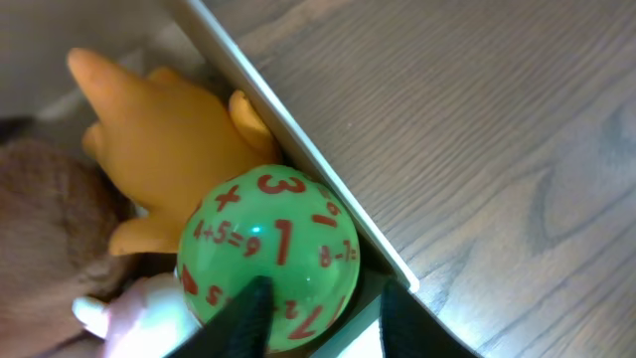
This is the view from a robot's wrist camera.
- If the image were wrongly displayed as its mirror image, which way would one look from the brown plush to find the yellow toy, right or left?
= left
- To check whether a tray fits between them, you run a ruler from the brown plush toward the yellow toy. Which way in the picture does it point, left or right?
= right
